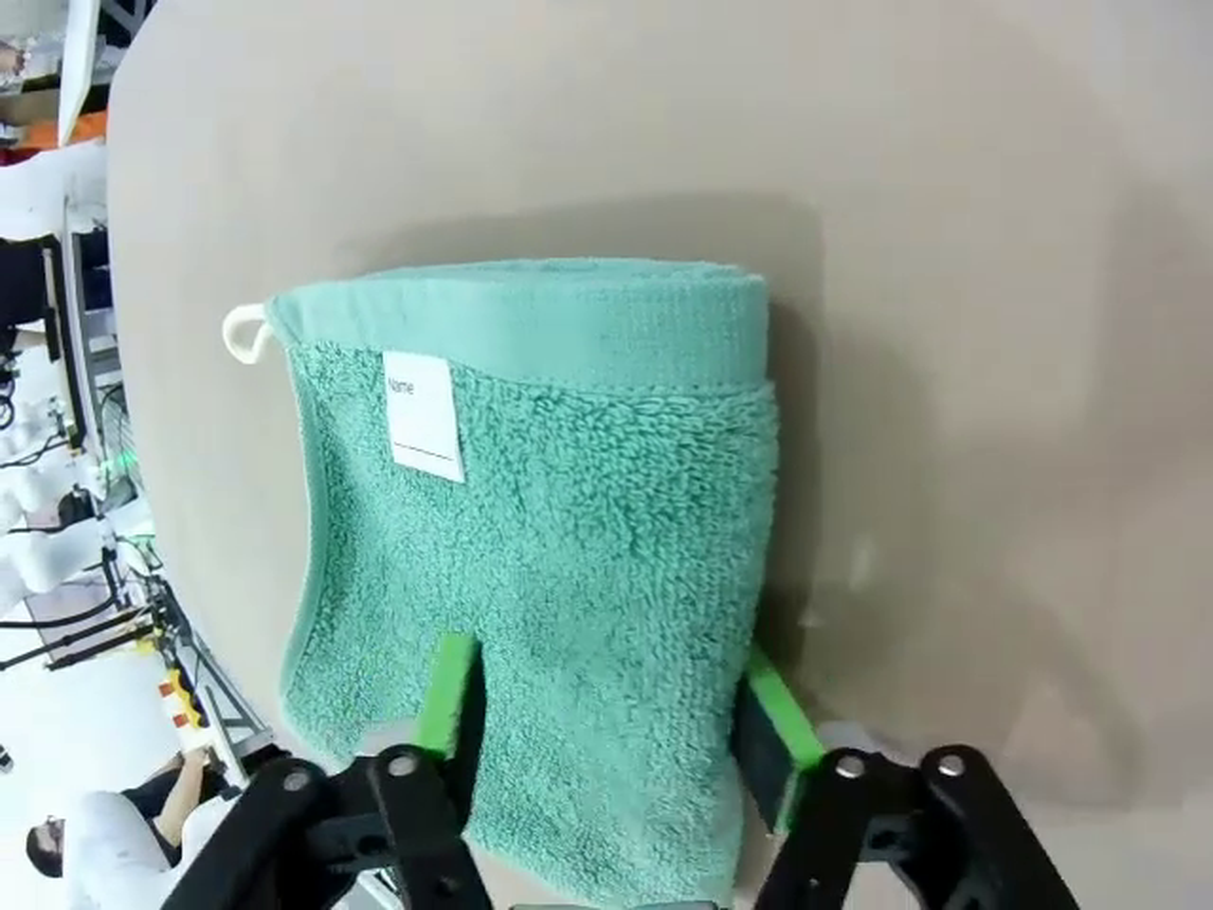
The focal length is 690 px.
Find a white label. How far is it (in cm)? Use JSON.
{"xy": [423, 431], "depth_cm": 15.1}
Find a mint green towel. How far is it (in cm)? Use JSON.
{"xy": [596, 550], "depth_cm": 12.4}
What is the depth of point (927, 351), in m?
0.104
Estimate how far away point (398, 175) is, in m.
0.186
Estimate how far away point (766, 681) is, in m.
0.123
